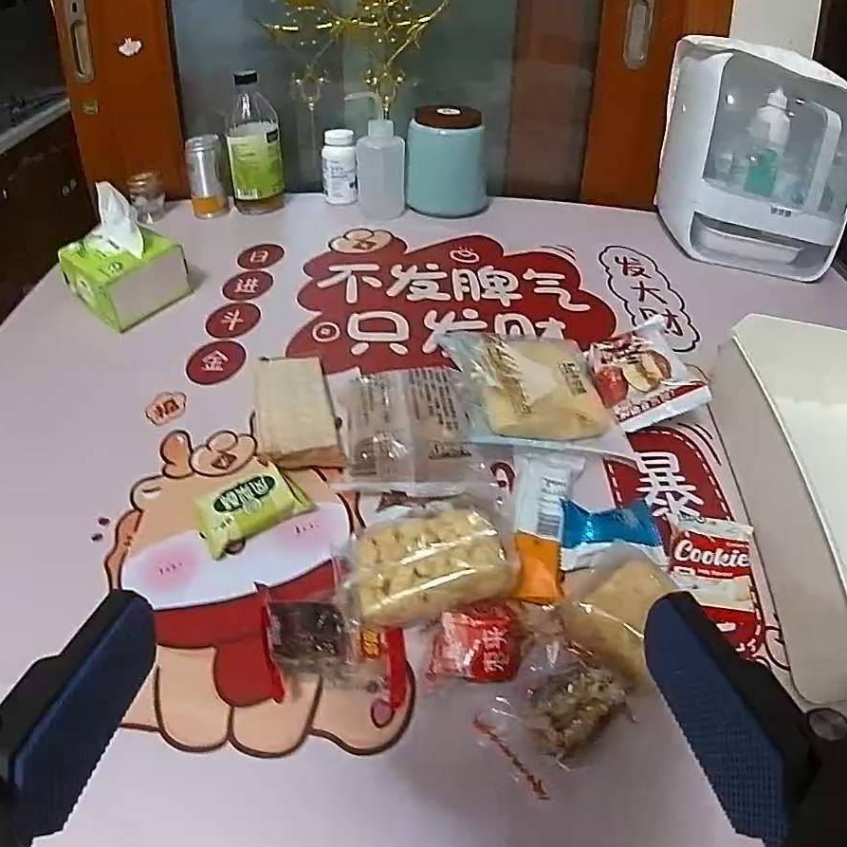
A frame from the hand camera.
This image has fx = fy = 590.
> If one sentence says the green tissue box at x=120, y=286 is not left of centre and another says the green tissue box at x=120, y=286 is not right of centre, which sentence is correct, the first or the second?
The second
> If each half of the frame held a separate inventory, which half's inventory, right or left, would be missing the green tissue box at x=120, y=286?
Right
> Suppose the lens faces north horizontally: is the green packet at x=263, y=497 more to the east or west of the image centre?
West
